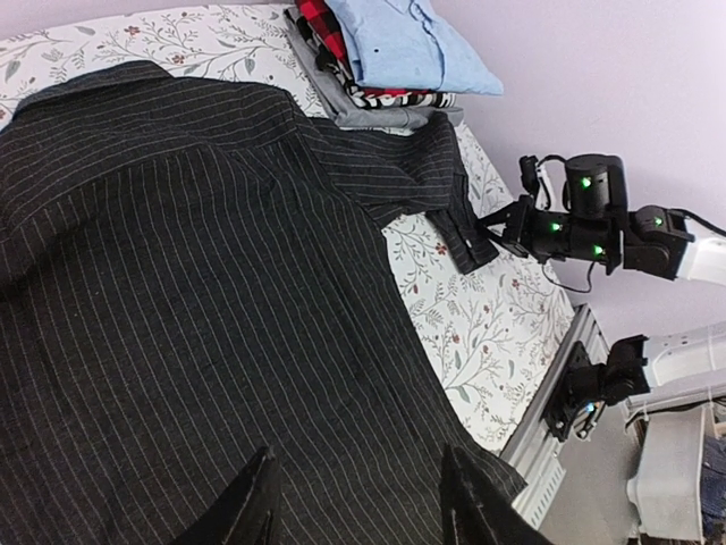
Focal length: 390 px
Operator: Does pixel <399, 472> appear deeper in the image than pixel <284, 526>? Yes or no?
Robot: yes
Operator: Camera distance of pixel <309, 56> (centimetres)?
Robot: approx. 45.9 cm
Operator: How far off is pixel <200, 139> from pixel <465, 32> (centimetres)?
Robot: approx. 57.1 cm
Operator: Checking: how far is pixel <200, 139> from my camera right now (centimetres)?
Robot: approx. 32.0 cm
